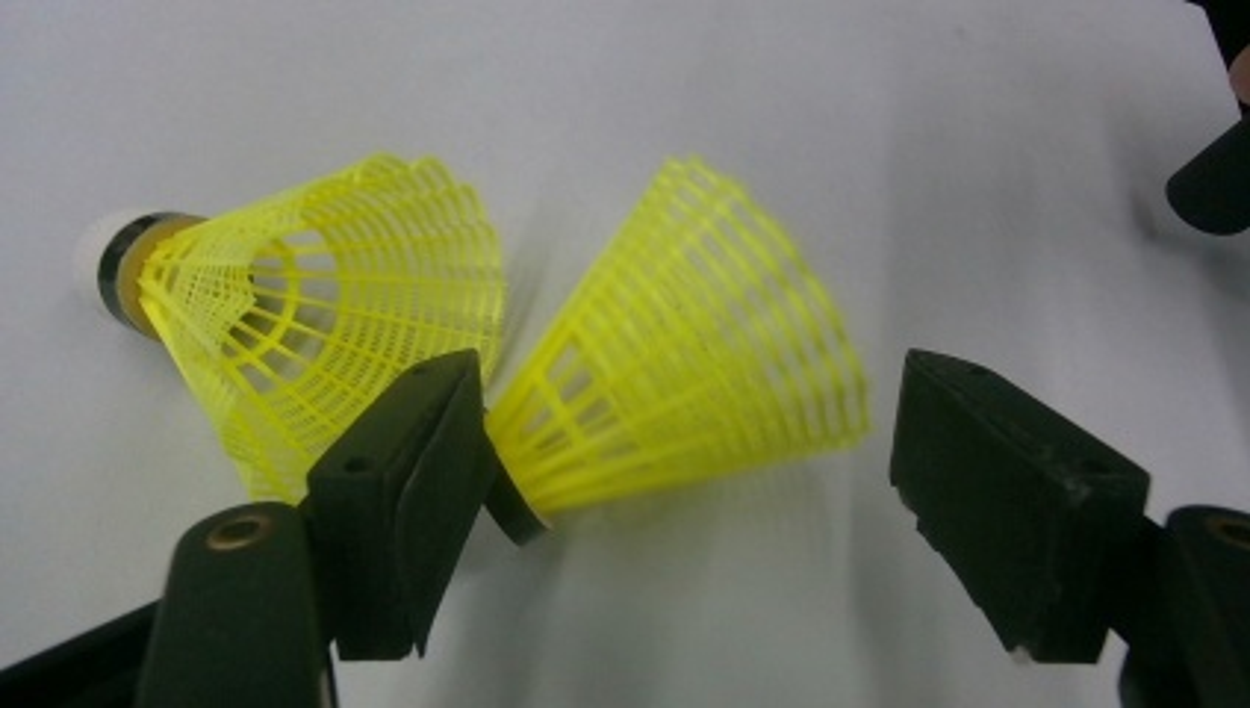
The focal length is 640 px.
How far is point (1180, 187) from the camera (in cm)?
18.2
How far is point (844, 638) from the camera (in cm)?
12.8
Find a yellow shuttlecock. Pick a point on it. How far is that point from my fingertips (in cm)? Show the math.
Where the fingertips would meet: pixel (680, 396), depth: about 11.4 cm
Yellow shuttlecock: pixel (688, 382), depth: about 10.6 cm
Forward = object depth - fingertip depth = 10.6 - 11.4 = -0.8 cm
Right of the fingertips: about 0.1 cm
Down from the fingertips: about -0.3 cm
Straight-line distance = sqrt(forward^2 + right^2 + down^2) = sqrt((-0.8)^2 + 0.1^2 + (-0.3)^2) = 0.9 cm
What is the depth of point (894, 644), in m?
0.128
